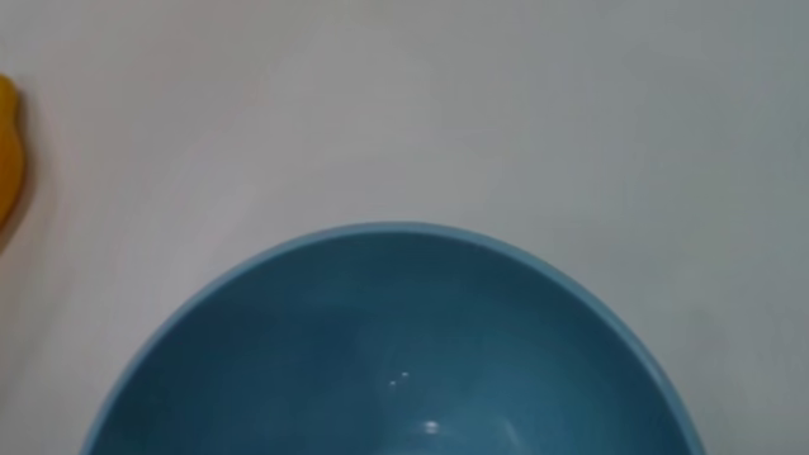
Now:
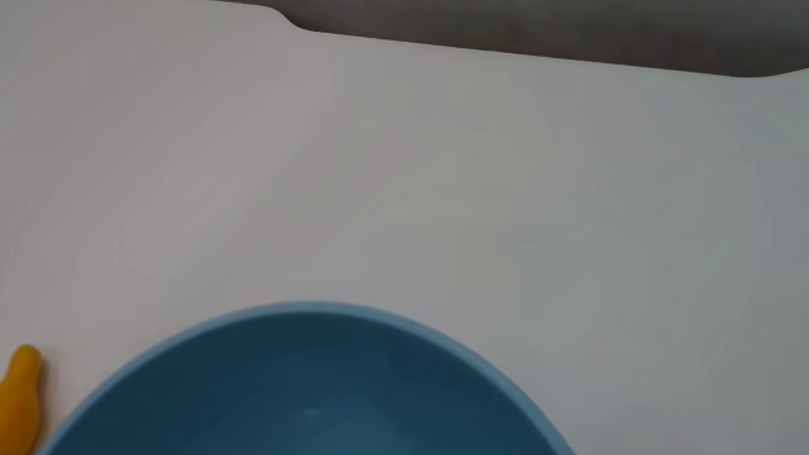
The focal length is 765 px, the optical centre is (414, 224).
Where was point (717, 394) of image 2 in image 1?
out of view
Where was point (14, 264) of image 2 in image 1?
out of view
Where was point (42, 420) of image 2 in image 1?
[24, 161]
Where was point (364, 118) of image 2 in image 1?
out of view
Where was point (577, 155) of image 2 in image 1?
out of view
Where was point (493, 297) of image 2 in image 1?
out of view
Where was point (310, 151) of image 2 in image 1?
out of view
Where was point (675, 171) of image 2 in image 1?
out of view
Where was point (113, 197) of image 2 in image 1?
out of view
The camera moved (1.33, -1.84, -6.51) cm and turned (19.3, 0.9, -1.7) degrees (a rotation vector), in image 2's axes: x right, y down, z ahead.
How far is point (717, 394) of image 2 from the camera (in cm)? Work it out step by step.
Same point in image 1: out of view, so can't triangulate
Estimated depth ≈ 31.7 cm
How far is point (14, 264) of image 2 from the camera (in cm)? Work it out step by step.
Same point in image 1: out of view, so can't triangulate
Estimated depth ≈ 45.2 cm
